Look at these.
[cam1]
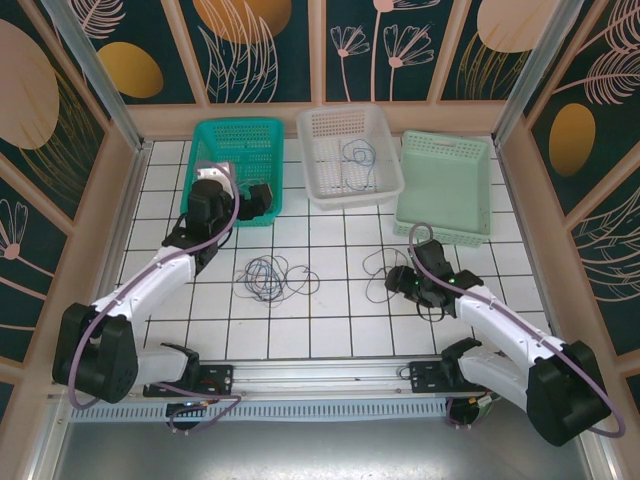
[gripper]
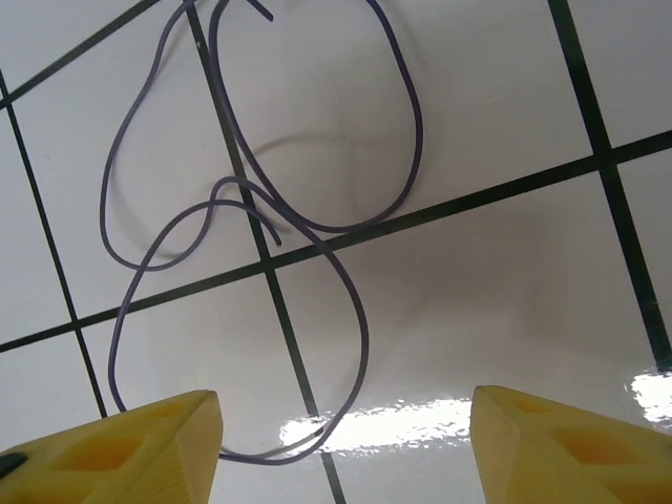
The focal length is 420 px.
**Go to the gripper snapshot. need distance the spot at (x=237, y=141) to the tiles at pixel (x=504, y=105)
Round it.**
Straight-line distance, the spot at (x=237, y=141) to the tiles at pixel (x=504, y=105): 8 cm.

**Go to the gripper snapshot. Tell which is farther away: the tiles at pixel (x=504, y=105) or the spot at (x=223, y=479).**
As for the tiles at pixel (x=504, y=105) and the spot at (x=223, y=479), the farther away is the spot at (x=223, y=479).

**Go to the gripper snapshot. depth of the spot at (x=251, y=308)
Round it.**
The camera's distance to the spot at (x=251, y=308) comes out to 14 cm.

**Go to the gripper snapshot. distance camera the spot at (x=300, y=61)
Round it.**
The camera is separated from the spot at (x=300, y=61) by 13 cm.

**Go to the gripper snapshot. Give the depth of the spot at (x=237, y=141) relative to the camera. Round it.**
The camera sees the spot at (x=237, y=141) at a depth of 14 cm.

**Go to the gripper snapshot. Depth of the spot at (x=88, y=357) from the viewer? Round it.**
Along the camera's viewing axis, the spot at (x=88, y=357) is 18 cm out.

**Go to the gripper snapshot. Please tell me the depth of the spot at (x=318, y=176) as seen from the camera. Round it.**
The distance from the camera to the spot at (x=318, y=176) is 13 cm.

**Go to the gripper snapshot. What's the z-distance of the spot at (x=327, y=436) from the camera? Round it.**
The camera's distance to the spot at (x=327, y=436) comes out to 14 cm.

